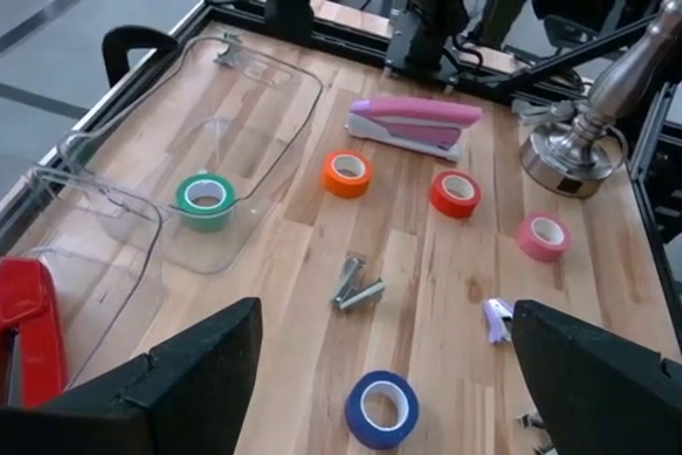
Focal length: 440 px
Quick one: is the green tape roll seen at <204, 189> under 100 mm wide?
=> yes
